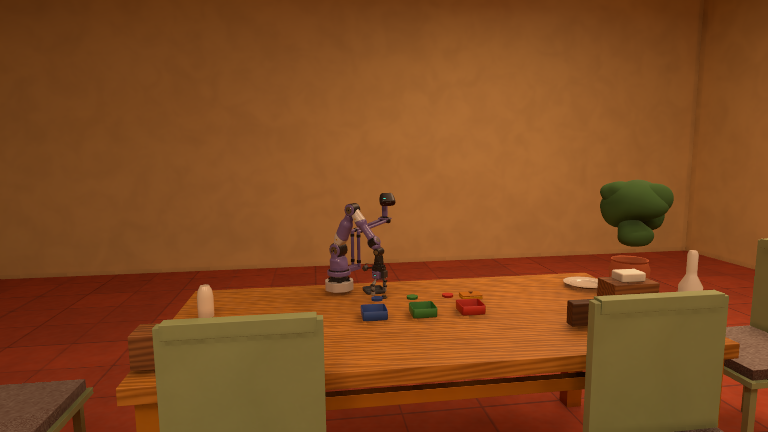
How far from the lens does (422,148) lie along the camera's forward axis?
6432mm

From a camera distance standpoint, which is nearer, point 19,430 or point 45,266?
point 19,430

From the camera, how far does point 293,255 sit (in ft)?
20.935

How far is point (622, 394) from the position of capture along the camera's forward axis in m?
1.708

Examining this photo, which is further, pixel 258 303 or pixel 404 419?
pixel 404 419

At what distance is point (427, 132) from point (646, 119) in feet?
10.155

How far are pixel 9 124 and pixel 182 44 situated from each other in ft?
7.133

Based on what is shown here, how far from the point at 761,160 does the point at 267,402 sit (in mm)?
6680

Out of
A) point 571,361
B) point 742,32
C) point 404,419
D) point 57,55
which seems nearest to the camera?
point 571,361

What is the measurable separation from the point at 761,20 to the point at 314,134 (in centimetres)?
551.9

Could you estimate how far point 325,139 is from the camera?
624.1cm

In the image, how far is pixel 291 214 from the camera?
630.7 centimetres

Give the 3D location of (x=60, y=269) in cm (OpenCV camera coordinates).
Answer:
(-392.7, 64.9, 600.1)

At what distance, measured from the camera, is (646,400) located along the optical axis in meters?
1.725

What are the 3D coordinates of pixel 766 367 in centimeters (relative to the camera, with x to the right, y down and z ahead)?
(174.6, 69.2, 225.7)

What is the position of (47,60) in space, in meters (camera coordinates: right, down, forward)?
(-3.863, -1.785, 5.676)

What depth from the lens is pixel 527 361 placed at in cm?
173.9

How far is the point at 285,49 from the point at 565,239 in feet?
14.755

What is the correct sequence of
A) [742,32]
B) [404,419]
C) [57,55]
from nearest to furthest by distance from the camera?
[404,419]
[57,55]
[742,32]

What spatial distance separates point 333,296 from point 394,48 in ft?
14.781

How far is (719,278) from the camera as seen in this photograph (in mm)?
5661

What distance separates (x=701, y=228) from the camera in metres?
6.867

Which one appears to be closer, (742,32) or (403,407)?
(403,407)
